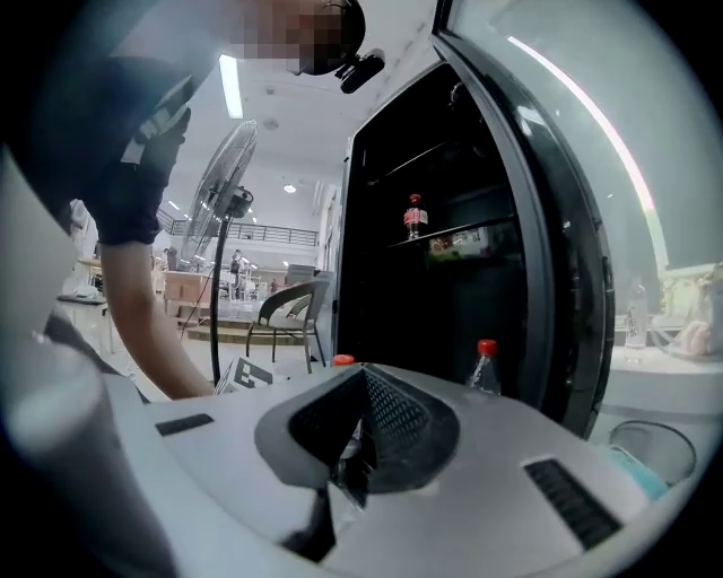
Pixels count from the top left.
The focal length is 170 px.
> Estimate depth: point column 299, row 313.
It's roughly 135.5 cm from the lens.
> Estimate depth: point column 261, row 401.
It's roughly 6.0 cm from the lens.
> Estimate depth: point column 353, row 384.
It's roughly 9.5 cm from the lens.
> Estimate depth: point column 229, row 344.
It's roughly 150.4 cm from the lens.
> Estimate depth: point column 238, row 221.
It's roughly 420.1 cm from the lens.
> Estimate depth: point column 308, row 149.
It's roughly 236.7 cm from the lens.
